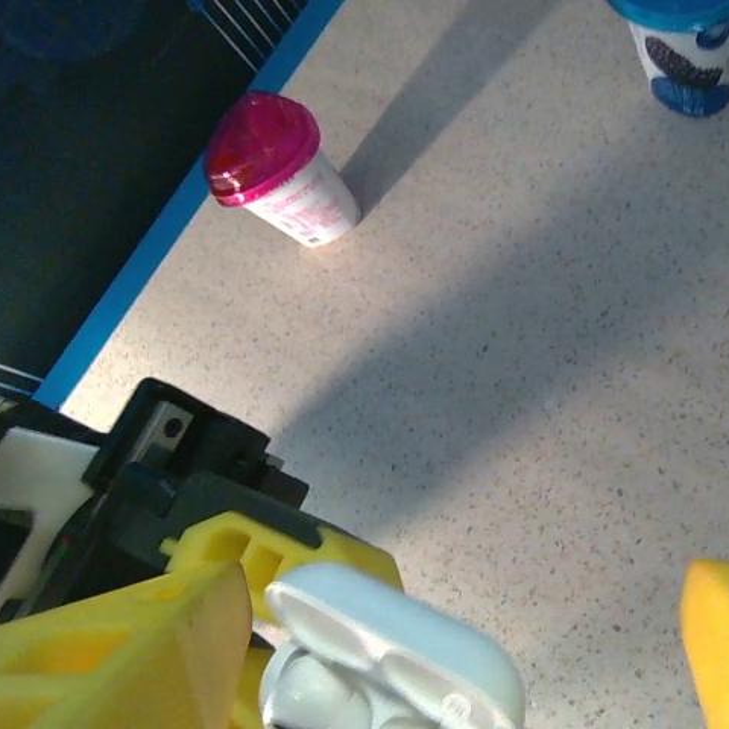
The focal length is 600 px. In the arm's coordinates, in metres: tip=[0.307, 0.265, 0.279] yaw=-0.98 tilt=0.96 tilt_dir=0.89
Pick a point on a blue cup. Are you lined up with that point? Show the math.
Blue cup: at (688, 53)
Going straight down, the gripper lands at: (658, 631)
Offset right in the image: about 0.075 m
Offset up in the image: about 0.322 m
Image right, in the arm's axes = (cos(yaw), sin(yaw)) = (cos(-0.98), sin(-0.98)) = (0.557, -0.830)
Image up, in the arm's axes = (-sin(yaw), cos(yaw)) = (0.830, 0.557)
Move = offset right * image right + offset up * image up = 0.075 * (0.557, -0.830) + 0.322 * (0.830, 0.557) = (0.309, 0.117) m
Target = tip + move = (0.307, 0.265) + (0.309, 0.117) = (0.616, 0.382) m
Distance to move = sqrt(0.309^2 + 0.117^2) = 0.330 m
Lined up (within 0.02 m)? 0.330 >= 0.02, so no
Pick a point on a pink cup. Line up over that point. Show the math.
Pink cup: at (278, 169)
Going straight down, the gripper lands at: (658, 631)
Offset right in the image: about -0.209 m
Offset up in the image: about 0.311 m
Image right, in the arm's axes = (cos(yaw), sin(yaw)) = (cos(-0.98), sin(-0.98)) = (0.557, -0.830)
Image up, in the arm's axes = (-sin(yaw), cos(yaw)) = (0.830, 0.557)
Move = offset right * image right + offset up * image up = -0.209 * (0.557, -0.830) + 0.311 * (0.830, 0.557) = (0.142, 0.347) m
Target = tip + move = (0.307, 0.265) + (0.142, 0.347) = (0.449, 0.612) m
Distance to move = sqrt(0.142^2 + 0.347^2) = 0.375 m
Lined up before moving (within 0.02 m)? 0.375 >= 0.02, so no
